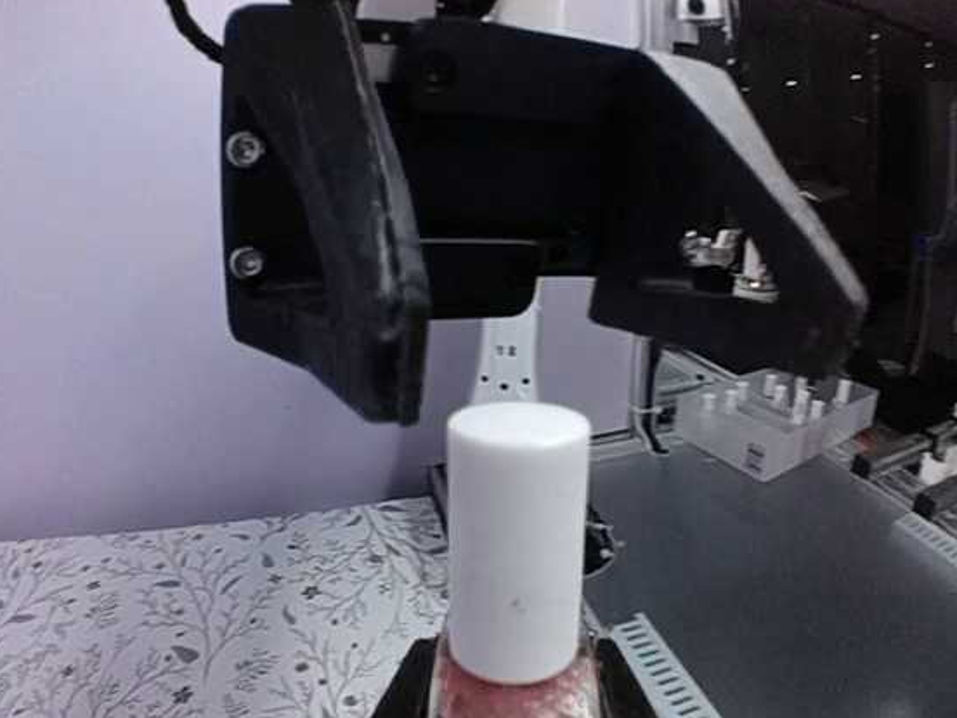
the white cap located at (519, 455) span across	1.5 centimeters.
